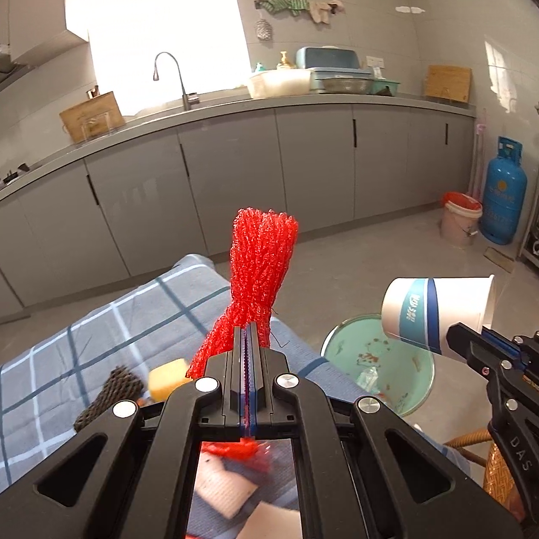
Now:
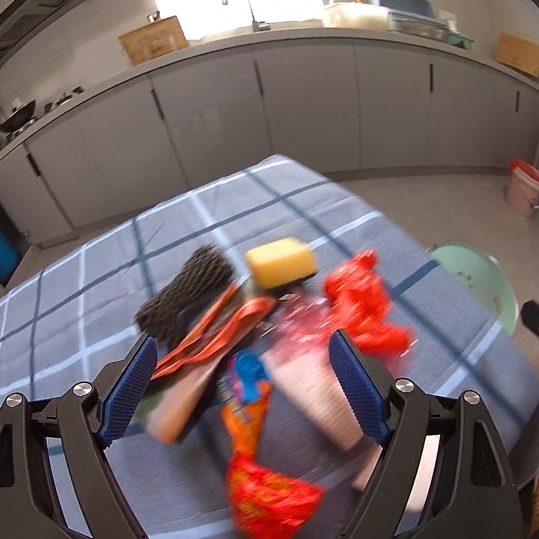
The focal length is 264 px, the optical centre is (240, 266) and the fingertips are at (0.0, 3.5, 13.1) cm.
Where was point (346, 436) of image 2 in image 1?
[230, 508]
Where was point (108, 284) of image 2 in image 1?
[54, 390]
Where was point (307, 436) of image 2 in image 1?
[202, 509]
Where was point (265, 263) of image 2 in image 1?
[157, 389]
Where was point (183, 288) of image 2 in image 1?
[104, 404]
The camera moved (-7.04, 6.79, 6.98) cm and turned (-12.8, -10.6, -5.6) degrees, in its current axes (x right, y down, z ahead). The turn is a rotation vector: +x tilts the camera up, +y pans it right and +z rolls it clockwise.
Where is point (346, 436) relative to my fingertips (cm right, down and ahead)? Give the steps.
In image 1: (230, 508)
Lens distortion: too large to triangulate
Depth ≈ 14.0 cm
Right of the camera ≈ 7.1 cm
Down from the camera ≈ 11.5 cm
From the fingertips = (right, down, depth) - fingertips = (7.1, 11.5, 14.0) - (0.0, 3.5, 13.1) = (7.1, 8.0, 0.9) cm
Would closing now pinch that exact spot? no
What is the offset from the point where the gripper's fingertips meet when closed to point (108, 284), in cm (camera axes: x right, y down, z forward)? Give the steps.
In image 1: (54, 390)
Lens distortion: too large to triangulate
Depth ≈ 31.4 cm
Right of the camera ≈ -17.3 cm
Down from the camera ≈ 2.4 cm
From the fingertips = (right, down, depth) - fingertips = (-17.3, 2.4, 31.4) - (0.0, 3.5, 13.1) = (-17.3, -1.1, 18.3) cm
Would closing now pinch that exact spot? no
